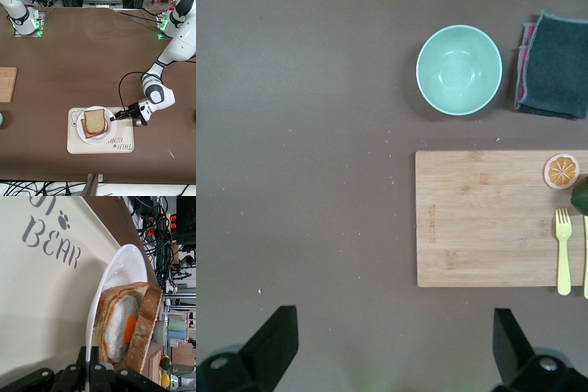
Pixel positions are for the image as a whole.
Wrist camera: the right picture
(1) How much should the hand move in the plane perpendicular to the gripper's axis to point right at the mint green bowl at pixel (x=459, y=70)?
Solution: Right by 7.3 centimetres, up by 20.6 centimetres
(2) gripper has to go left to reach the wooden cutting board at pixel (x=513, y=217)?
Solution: No
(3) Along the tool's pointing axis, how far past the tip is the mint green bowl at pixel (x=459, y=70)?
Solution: 36.3 centimetres
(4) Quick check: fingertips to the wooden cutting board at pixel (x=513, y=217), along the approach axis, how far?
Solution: 38.7 centimetres
